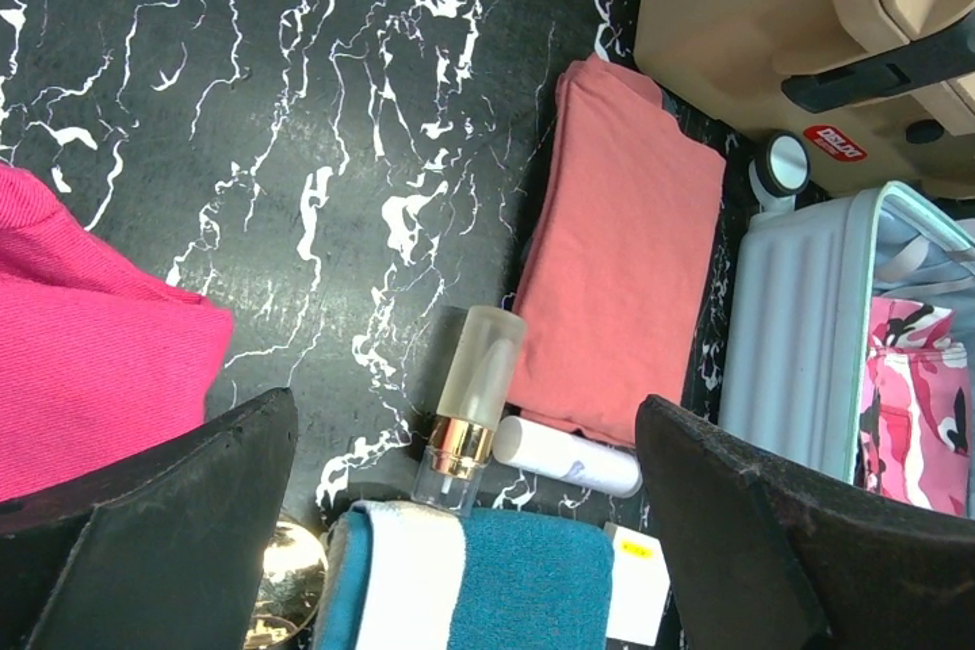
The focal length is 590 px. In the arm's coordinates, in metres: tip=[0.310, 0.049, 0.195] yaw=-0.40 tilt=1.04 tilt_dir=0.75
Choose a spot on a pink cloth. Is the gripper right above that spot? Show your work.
Pink cloth: at (608, 294)
Going straight down, the gripper lands at: (265, 373)
Gap right in the picture ≈ 0.224 m
Gap up in the picture ≈ 0.050 m
Picture right, in the arm's axes = (cos(yaw), sin(yaw)) = (cos(-0.40), sin(-0.40)) = (0.921, -0.389)
Picture up, in the arm's axes = (-sin(yaw), cos(yaw)) = (0.389, 0.921)
Move = gap right · picture right + gap up · picture up = 0.224 · (0.921, -0.389) + 0.050 · (0.389, 0.921) = (0.226, -0.041) m
Goal = tip + move = (0.310, 0.049) + (0.226, -0.041) = (0.536, 0.008) m
Length of the move = √(0.226² + (-0.041)²) = 0.230 m
Lined up (within 0.02 m)? 0.230 ≥ 0.02, so no
